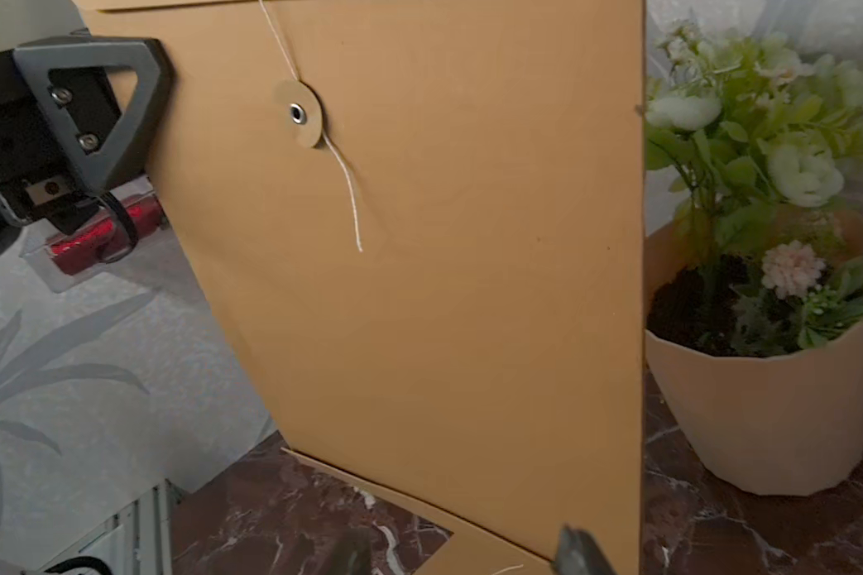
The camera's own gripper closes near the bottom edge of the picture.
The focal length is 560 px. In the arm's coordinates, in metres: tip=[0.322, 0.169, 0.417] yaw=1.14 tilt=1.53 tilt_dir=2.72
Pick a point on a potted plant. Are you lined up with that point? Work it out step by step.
Potted plant: pixel (776, 260)
Spot straight below the gripper: below the image
Error right in the image ≈ 0.179 m
Error up in the image ≈ 0.311 m
Image right, in the arm's axes = (cos(yaw), sin(yaw)) = (cos(1.14), sin(1.14)) = (0.418, 0.909)
Image up, in the arm's axes = (-sin(yaw), cos(yaw)) = (-0.909, 0.418)
Move = error right × image right + error up × image up = 0.179 × (0.418, 0.909) + 0.311 × (-0.909, 0.418) = (-0.208, 0.293) m
Goal = tip + move = (0.322, 0.169) + (-0.208, 0.293) = (0.114, 0.462) m
Distance to move = √((-0.208)² + 0.293²) = 0.359 m
Lined up (within 0.02 m)? 0.359 ≥ 0.02, so no
